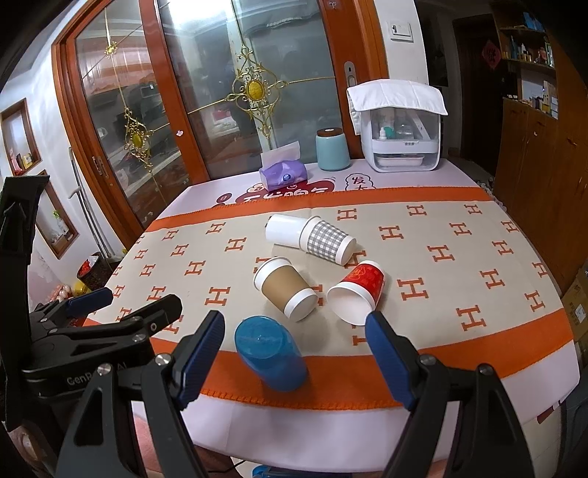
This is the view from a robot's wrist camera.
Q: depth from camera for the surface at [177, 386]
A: 6.7cm.
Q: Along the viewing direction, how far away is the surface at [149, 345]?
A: 8.8cm.
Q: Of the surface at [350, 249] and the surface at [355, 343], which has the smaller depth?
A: The surface at [355, 343].
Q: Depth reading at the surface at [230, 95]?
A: 67.3cm.
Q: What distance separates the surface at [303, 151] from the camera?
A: 83.1cm.
